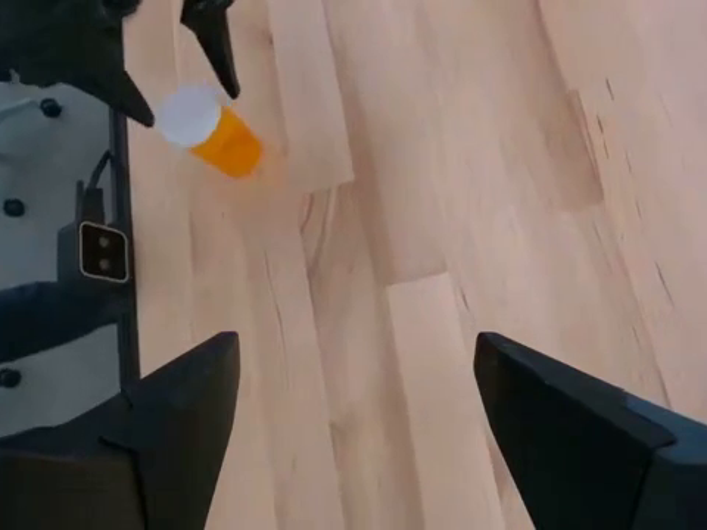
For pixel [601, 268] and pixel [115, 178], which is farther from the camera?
Pixel [115, 178].

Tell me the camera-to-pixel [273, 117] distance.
36.3 centimeters.

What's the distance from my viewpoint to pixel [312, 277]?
32.4 centimeters.

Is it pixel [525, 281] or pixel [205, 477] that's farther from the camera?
Pixel [525, 281].

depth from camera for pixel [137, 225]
38.4 centimeters.

